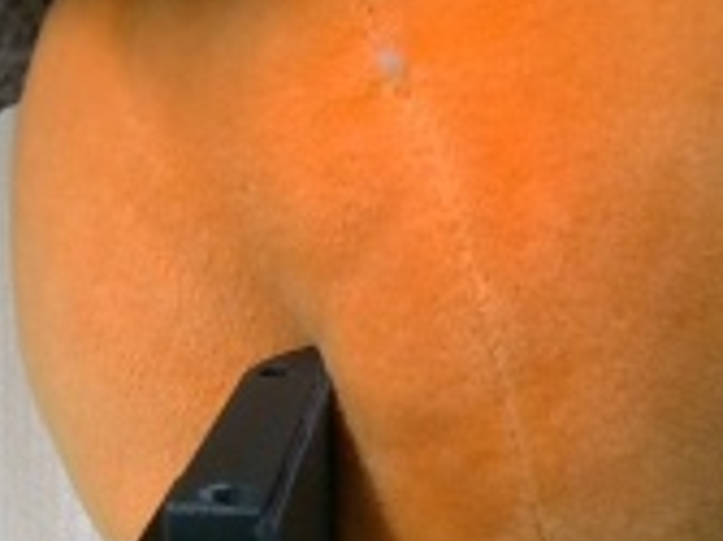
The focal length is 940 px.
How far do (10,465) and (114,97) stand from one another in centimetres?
11.5

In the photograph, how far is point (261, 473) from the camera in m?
0.07

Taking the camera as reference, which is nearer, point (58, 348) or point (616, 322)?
point (616, 322)

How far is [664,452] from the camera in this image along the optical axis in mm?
81

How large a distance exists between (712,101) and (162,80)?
5.1 cm

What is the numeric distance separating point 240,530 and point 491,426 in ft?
0.08

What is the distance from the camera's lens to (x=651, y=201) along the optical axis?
8.0 cm

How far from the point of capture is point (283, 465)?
0.07 metres

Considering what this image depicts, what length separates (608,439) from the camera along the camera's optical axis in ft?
0.26

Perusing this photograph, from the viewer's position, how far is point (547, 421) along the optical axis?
0.260 feet

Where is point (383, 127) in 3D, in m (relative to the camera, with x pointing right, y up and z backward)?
(0.002, 0.012, -0.082)

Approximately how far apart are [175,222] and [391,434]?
1.18 inches

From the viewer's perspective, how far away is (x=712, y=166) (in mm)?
82

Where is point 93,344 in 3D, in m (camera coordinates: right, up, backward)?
(-0.027, -0.008, -0.100)

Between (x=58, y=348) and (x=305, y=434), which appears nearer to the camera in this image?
(x=305, y=434)

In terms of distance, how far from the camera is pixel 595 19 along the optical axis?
0.08 meters

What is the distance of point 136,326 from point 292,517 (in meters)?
0.03

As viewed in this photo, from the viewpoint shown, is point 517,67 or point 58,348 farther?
point 58,348

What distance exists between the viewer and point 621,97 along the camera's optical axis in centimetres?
8.1

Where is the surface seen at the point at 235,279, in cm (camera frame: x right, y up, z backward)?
(-1.2, -0.1, -9.2)

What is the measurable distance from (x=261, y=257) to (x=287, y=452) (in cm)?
2.1
